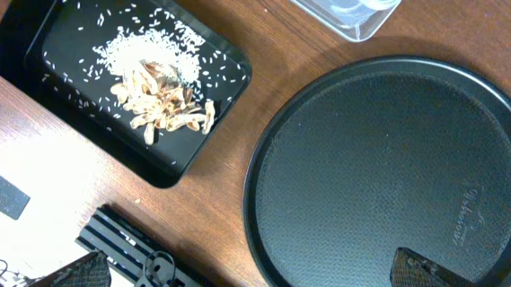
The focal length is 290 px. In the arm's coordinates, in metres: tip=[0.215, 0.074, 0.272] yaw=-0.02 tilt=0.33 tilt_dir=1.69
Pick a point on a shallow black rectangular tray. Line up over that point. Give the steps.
Shallow black rectangular tray: at (38, 30)
Going straight down, the gripper lands at: (264, 160)
Gap right in the image ≈ -0.287 m
Gap up in the image ≈ 0.162 m
Image right, in the arm's axes = (cos(yaw), sin(yaw)) = (cos(-0.02), sin(-0.02)) = (1.000, -0.020)
Image up, in the arm's axes = (-sin(yaw), cos(yaw)) = (0.020, 1.000)
Move = gap right × image right + gap up × image up = -0.287 × (1.000, -0.020) + 0.162 × (0.020, 1.000) = (-0.284, 0.168) m
Goal = tip + move = (0.215, 0.074) + (-0.284, 0.168) = (-0.069, 0.242) m
Distance to move = √((-0.284)² + 0.168²) = 0.330 m
Lined up to begin with (within 0.02 m)? 0.330 ≥ 0.02, so no
